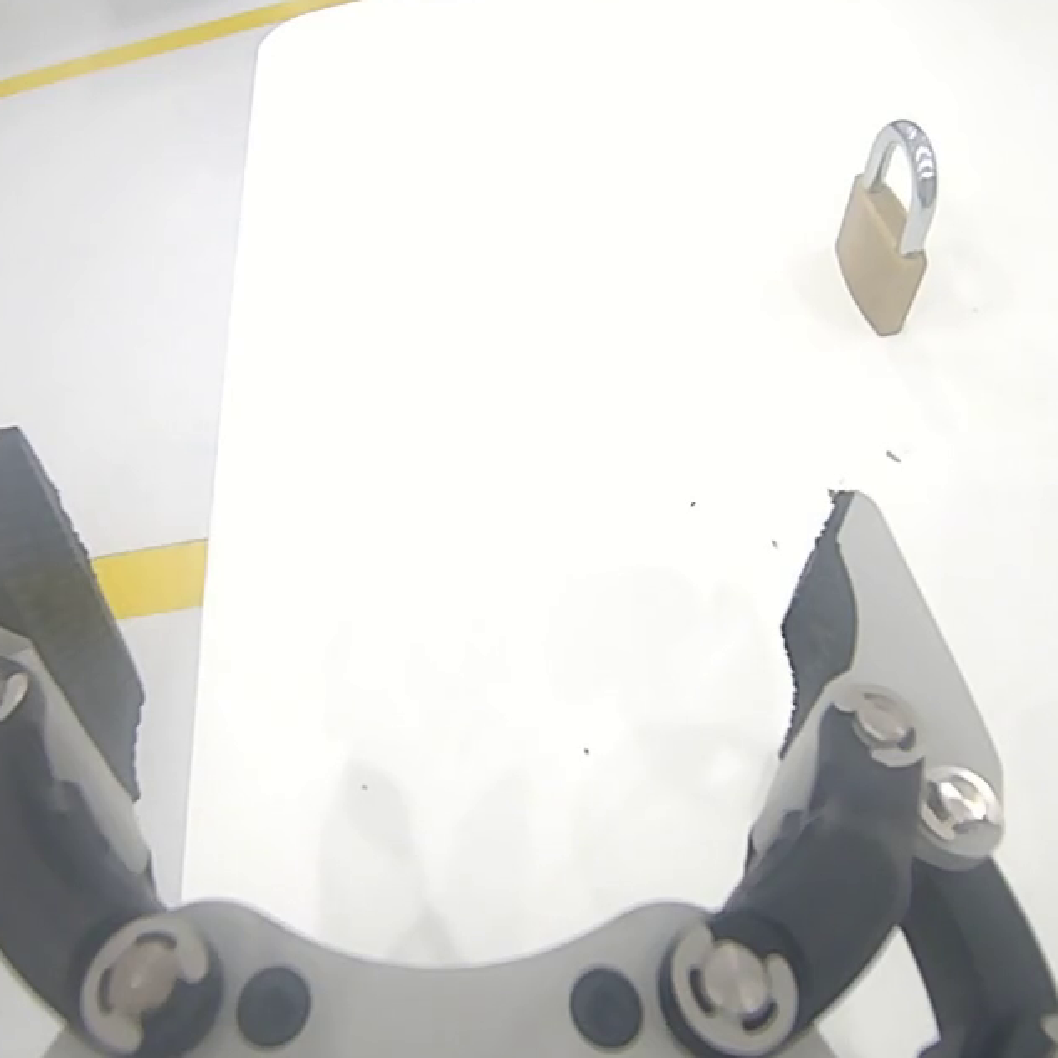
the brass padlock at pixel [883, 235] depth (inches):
10.1
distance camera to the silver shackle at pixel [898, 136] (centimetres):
24.1
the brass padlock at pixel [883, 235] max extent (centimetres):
6.4
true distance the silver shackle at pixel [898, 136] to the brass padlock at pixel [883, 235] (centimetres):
3.1
